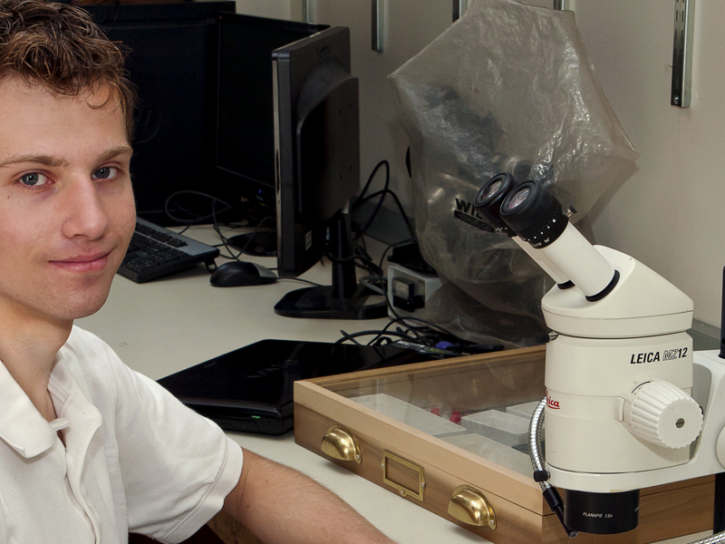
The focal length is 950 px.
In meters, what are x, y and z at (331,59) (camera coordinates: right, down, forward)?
(-0.06, -0.41, 1.84)

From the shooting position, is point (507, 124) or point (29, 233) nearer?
point (29, 233)

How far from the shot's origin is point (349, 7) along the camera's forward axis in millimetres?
2350

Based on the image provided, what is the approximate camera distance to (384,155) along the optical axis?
2227 mm

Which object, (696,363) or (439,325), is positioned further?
(439,325)

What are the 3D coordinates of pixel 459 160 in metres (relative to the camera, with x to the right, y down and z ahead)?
(0.15, -0.18, 1.51)

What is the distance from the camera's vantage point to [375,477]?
3.66 ft

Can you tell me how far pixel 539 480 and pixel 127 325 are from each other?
1035 millimetres

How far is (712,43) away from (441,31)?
73 cm

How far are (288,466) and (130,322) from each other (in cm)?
67

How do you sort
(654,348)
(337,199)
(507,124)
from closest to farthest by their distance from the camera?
(654,348), (507,124), (337,199)

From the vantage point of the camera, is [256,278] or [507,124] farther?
[256,278]

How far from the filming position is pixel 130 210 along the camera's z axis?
923 mm

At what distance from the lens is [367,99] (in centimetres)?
230

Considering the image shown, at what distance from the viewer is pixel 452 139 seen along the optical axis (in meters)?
1.53

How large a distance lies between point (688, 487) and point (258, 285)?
3.83 feet

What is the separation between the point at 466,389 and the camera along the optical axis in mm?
1229

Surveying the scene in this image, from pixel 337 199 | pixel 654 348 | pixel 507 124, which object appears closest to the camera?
pixel 654 348

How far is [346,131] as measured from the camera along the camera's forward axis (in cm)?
185

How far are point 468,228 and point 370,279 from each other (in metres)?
0.45

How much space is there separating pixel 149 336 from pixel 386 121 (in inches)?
33.4

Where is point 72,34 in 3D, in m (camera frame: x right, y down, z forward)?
(-0.27, -0.22, 0.88)

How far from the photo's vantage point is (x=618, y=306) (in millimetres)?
760
